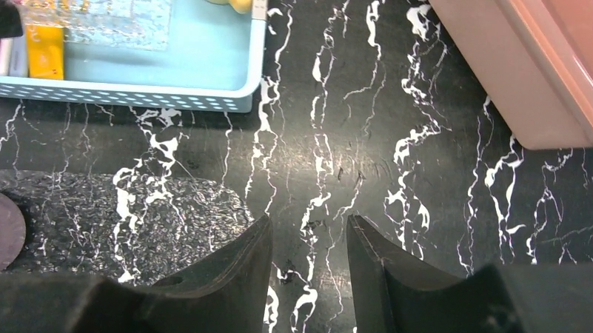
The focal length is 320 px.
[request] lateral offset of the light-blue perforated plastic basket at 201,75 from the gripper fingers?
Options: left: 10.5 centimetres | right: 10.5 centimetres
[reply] left: 10.5 centimetres
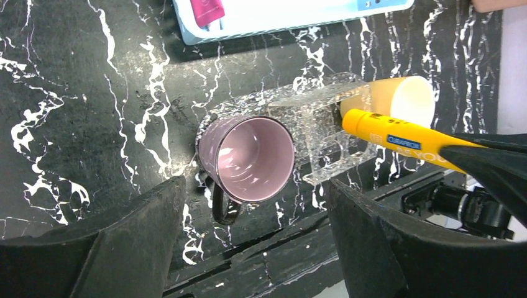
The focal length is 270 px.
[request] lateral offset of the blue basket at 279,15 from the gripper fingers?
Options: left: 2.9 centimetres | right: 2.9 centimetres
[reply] right: 2.9 centimetres
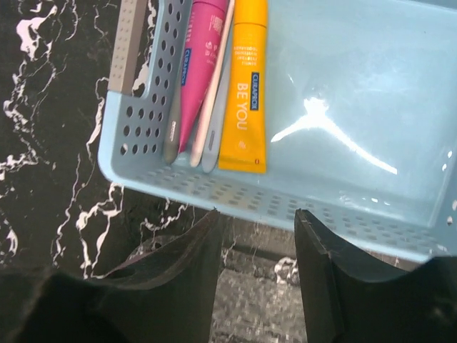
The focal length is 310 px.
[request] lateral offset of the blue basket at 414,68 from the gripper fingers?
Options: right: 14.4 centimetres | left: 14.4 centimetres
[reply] right: 14.4 centimetres
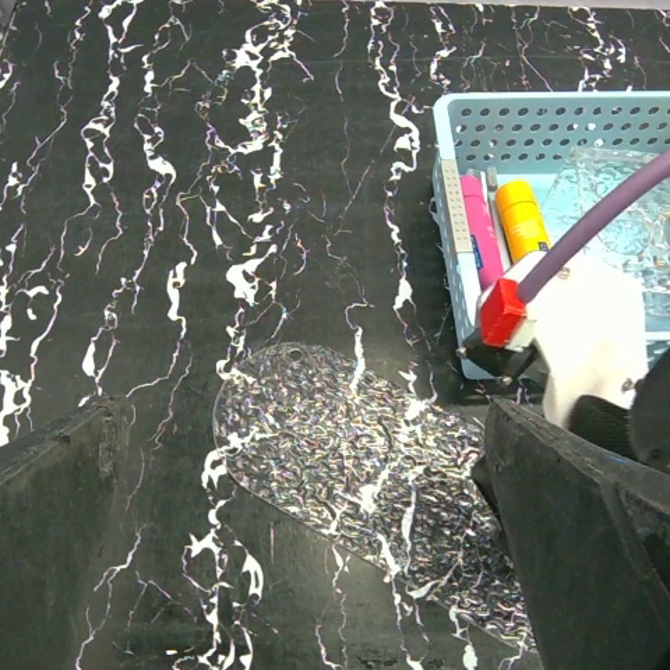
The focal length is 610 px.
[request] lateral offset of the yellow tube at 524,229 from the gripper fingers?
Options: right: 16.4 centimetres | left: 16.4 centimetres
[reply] right: 16.4 centimetres
